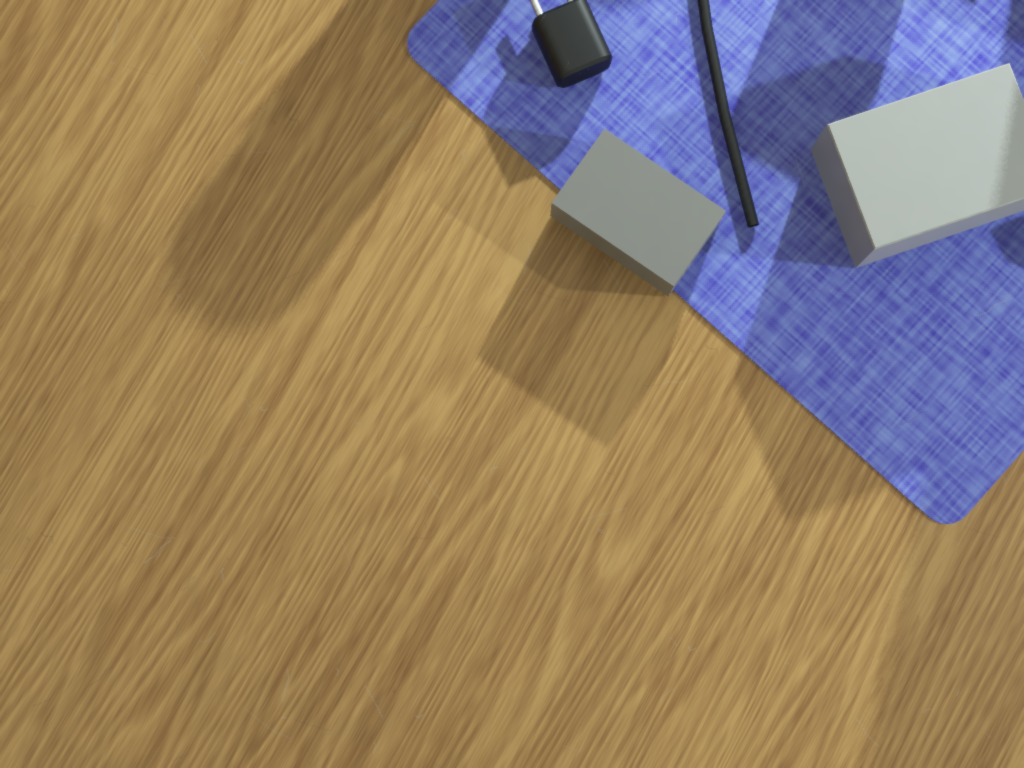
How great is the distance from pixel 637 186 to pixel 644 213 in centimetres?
1.5

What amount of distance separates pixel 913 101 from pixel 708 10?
12.8 cm

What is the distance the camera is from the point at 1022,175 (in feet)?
2.87

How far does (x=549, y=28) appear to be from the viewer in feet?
2.99

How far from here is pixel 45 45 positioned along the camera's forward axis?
0.94 m

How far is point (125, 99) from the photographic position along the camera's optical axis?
3.063 ft

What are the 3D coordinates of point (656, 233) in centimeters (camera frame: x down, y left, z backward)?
(-8.0, -7.7, -89.1)

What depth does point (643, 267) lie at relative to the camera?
893 mm

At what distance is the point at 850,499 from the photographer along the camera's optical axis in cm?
90.5

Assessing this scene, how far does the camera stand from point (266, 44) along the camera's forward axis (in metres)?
0.94

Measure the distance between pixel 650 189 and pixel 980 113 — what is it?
17.6 centimetres

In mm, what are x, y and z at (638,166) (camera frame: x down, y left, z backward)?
(-116, -67, -896)

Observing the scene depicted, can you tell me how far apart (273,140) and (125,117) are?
0.08 meters

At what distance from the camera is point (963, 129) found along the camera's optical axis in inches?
34.60

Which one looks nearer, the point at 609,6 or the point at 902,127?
the point at 902,127

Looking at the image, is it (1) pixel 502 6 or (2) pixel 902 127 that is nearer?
(2) pixel 902 127
